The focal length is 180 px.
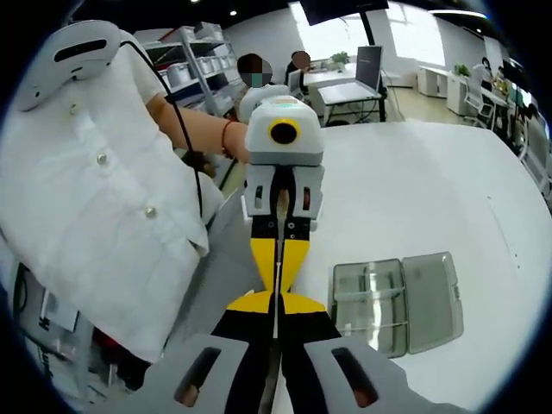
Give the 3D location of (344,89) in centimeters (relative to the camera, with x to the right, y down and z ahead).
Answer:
(34.7, -62.5, 73.8)

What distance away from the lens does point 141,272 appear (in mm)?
141

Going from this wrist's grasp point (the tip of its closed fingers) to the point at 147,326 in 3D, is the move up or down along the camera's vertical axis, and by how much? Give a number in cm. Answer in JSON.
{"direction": "down", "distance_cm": 6.9}

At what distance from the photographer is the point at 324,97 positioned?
0.720 meters

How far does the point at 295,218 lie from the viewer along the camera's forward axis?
0.159 m

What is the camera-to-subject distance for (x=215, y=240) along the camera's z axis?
0.910 feet

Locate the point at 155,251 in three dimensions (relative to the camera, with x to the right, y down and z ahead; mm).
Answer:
(-129, 43, 161)

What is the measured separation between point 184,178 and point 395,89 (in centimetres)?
513.4

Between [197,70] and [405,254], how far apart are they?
7.513 ft

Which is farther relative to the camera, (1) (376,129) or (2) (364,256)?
(1) (376,129)

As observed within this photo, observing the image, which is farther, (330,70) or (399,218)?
(330,70)

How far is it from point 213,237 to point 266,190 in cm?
15.1

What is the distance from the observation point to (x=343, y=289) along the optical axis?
0.939ft

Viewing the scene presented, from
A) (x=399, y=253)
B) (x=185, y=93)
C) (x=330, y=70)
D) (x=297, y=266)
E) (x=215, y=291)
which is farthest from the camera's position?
(x=330, y=70)

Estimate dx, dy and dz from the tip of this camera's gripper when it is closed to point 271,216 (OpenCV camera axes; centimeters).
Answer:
(-0.9, -5.7, 3.5)

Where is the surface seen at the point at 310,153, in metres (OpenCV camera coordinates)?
(0.032, -0.054, 0.166)

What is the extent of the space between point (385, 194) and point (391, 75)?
2150mm

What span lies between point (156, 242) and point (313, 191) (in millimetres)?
173

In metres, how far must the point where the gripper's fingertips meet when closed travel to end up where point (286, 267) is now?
0.022

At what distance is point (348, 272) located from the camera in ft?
0.999

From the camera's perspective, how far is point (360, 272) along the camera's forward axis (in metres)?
0.297

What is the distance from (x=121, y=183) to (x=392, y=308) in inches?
16.32

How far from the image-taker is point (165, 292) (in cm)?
16.4

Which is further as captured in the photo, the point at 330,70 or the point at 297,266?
the point at 330,70

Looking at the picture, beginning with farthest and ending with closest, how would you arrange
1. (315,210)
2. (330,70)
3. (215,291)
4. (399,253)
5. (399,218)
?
(330,70) > (399,218) > (399,253) > (215,291) > (315,210)

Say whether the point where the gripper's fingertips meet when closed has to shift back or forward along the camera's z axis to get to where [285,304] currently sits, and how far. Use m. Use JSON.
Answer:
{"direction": "back", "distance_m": 0.035}

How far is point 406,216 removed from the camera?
0.333 metres
